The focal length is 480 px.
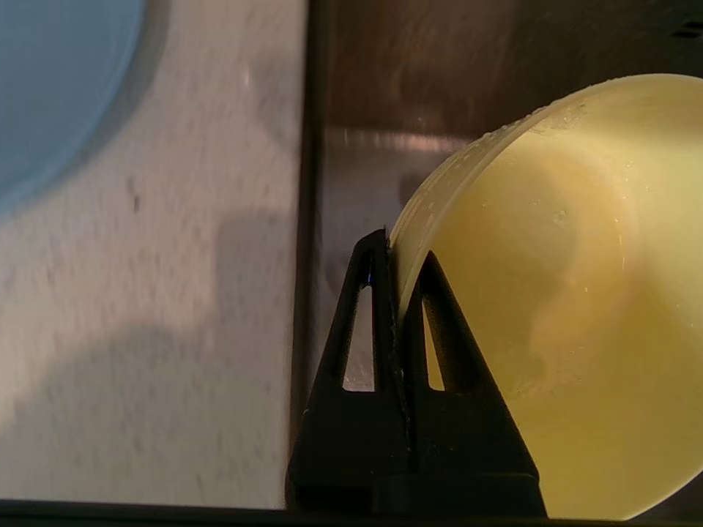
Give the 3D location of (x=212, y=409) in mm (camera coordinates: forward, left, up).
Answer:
(190, 56, -59)

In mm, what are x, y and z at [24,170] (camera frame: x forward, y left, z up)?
(180, 127, 36)

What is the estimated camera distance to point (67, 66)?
7.34 inches

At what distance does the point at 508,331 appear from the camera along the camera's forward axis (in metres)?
0.173

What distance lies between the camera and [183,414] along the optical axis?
0.617ft

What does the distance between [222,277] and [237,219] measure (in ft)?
0.081

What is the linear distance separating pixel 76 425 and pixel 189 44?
0.539ft

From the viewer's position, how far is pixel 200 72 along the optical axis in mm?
202

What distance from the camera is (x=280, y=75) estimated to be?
0.679 ft

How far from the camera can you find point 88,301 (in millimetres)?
186

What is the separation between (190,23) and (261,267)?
0.111 metres

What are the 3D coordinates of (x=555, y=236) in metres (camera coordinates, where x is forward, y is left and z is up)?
(0.170, -0.073, 0.010)

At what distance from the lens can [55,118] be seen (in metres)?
0.183

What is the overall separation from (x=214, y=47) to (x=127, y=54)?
0.036m

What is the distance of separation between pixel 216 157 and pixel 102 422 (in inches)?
4.59

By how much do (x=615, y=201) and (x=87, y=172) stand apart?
0.665ft

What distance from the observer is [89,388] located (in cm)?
18.3

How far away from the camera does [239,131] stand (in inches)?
7.93
